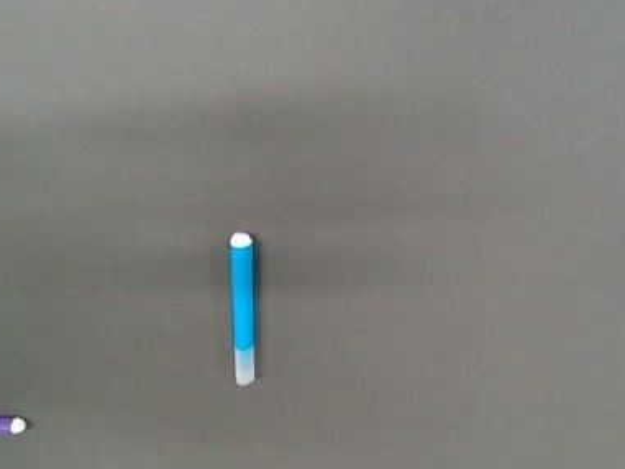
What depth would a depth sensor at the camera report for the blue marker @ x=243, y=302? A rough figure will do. 0.48 m
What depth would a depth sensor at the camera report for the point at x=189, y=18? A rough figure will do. 0.40 m
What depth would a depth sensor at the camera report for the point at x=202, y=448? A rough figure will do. 0.57 m
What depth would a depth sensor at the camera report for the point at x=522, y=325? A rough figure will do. 0.44 m
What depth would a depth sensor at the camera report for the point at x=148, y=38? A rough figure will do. 0.41 m
